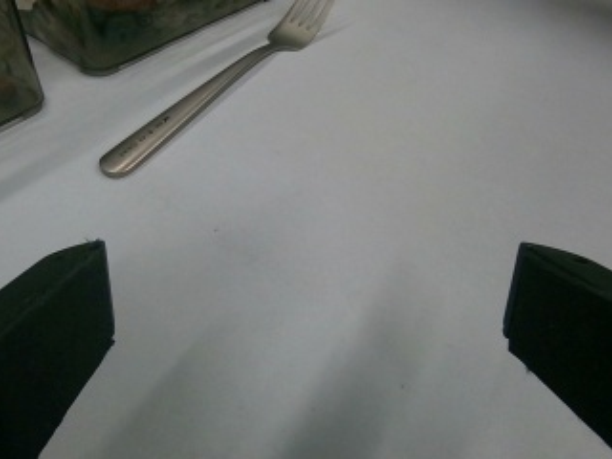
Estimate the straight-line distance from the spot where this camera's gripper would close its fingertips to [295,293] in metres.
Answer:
0.03

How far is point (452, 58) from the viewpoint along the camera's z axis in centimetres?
27.5

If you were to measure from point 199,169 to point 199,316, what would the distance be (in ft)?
0.21

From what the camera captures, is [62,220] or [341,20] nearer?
[62,220]

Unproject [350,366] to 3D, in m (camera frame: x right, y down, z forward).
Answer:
(0.014, 0.043, 0.131)

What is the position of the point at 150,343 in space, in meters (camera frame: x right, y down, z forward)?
(-0.047, 0.034, 0.120)

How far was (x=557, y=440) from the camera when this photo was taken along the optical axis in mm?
131

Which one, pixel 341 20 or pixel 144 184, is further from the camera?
pixel 341 20

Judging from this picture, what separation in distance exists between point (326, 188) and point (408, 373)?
80 mm

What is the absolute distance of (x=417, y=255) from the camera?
0.541ft

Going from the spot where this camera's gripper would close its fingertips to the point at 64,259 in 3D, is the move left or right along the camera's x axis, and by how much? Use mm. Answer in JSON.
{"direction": "left", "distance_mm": 46}

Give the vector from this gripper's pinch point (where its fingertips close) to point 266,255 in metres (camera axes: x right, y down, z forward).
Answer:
(-0.014, 0.002, 0.035)

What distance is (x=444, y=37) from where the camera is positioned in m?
0.29

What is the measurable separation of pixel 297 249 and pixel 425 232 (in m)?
0.06

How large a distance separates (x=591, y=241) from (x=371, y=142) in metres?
0.11

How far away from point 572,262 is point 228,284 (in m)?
0.10

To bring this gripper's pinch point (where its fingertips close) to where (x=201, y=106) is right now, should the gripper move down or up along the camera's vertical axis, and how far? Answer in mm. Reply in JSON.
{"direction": "up", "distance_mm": 65}

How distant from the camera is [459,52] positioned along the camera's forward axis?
283 millimetres

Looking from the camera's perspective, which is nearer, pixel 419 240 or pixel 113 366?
pixel 113 366

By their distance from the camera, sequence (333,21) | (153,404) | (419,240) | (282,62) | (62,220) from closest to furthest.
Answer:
(153,404)
(62,220)
(419,240)
(282,62)
(333,21)

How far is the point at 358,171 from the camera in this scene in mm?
188

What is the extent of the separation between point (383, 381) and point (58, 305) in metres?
0.10

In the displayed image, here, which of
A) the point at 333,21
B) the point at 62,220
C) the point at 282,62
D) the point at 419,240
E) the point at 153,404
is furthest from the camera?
the point at 333,21

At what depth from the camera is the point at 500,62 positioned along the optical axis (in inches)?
11.27

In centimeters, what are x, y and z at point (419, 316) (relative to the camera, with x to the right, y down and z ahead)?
(3.9, 3.0, 14.8)

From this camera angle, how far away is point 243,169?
17.3 centimetres

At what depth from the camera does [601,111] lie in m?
0.27
